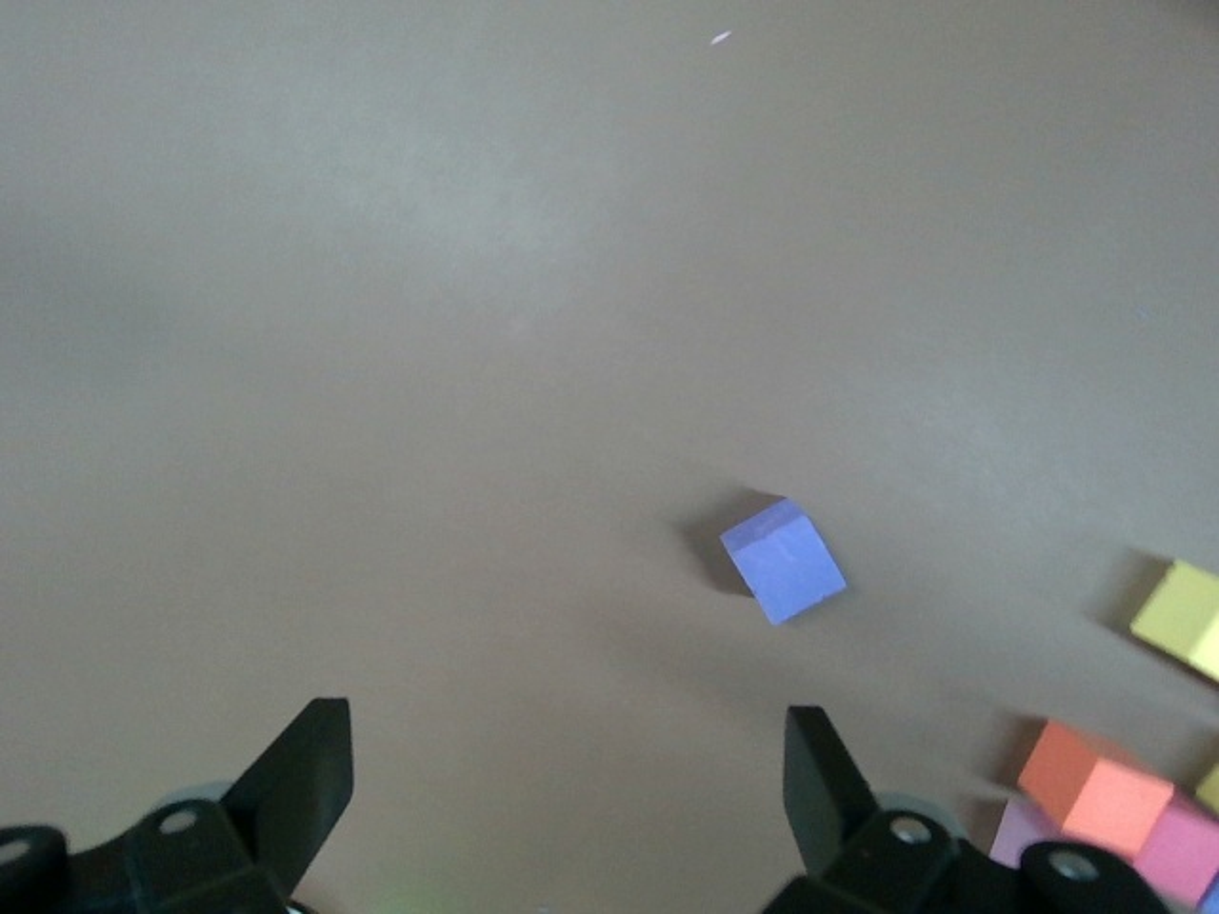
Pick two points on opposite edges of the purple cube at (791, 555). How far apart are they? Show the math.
Actual size ≈ 5.8 cm
Opposite edges: (747, 582), (821, 539)
Size in the image = √((821 - 747)² + (582 - 539)²) = 86 px
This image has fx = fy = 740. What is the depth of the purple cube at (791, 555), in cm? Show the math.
Depth = focal length × actual size / size in the image = 740 × 5.8 / 86 = 49.9 cm
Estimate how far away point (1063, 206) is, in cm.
52.6
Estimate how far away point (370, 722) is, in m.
0.586
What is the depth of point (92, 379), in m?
0.543
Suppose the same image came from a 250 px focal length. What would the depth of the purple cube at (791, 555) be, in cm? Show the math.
Depth = focal length × actual size / size in the image = 250 × 5.8 / 86 = 16.9 cm
